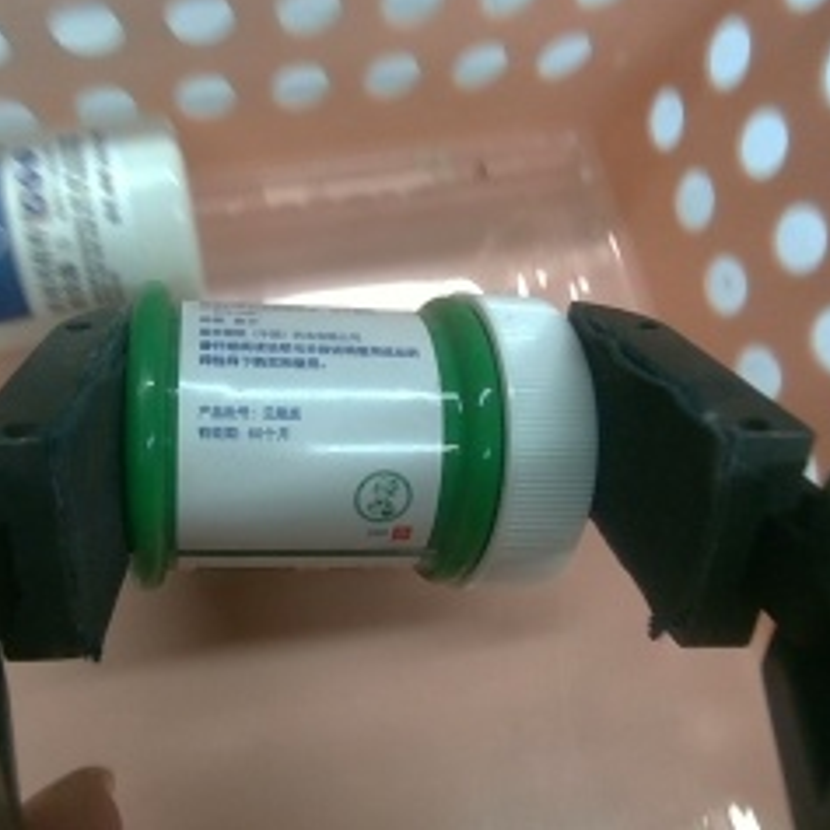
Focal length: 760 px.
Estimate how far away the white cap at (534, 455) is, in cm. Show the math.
True size ~ 3.6 cm
Endpoints: (533, 580), (536, 303)
Size in pixels = sqrt((536 - 533)**2 + (580 - 303)**2) = 277 px
Depth = focal length * true size / size in pixels = 760 * 3.6 / 277 = 9.9 cm
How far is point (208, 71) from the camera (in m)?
0.111
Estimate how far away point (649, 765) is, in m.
0.119
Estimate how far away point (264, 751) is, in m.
0.114
